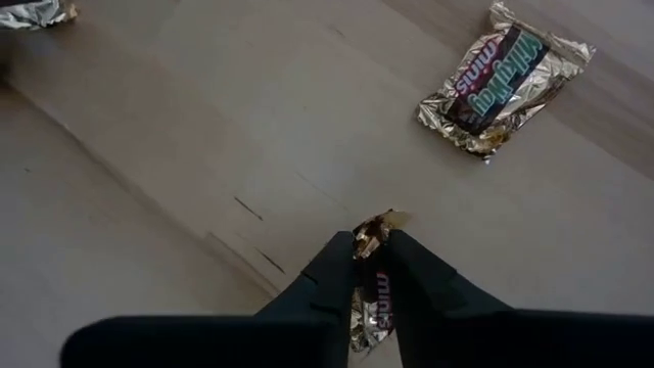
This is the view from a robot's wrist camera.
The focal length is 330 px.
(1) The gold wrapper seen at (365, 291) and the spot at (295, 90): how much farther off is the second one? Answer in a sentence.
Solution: The distance from the camera to the spot at (295, 90) minus the distance to the gold wrapper seen at (365, 291) comes out to 2.7 cm.
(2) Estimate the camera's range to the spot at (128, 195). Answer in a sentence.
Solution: The spot at (128, 195) is at a depth of 13.3 cm.
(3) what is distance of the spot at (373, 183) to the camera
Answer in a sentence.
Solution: The picture puts the spot at (373, 183) at a depth of 12.2 cm.
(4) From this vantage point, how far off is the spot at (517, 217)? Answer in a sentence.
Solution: From the viewpoint of this photo, the spot at (517, 217) is 11.5 cm away.
